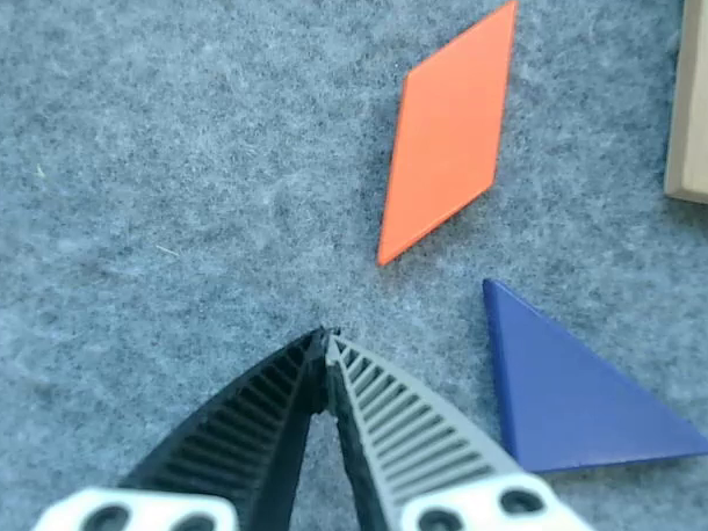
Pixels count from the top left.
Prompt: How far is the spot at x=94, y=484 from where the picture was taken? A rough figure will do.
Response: Approx. 13 centimetres.

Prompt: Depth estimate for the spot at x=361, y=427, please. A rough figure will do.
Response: Approx. 9 centimetres.

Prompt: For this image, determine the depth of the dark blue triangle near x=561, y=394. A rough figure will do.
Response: Approx. 12 centimetres.

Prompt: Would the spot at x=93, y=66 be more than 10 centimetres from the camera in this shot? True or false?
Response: True.

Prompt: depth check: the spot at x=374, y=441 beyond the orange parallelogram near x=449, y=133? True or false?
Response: False.

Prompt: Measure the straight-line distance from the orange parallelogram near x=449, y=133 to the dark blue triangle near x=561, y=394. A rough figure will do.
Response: Approx. 7 centimetres.

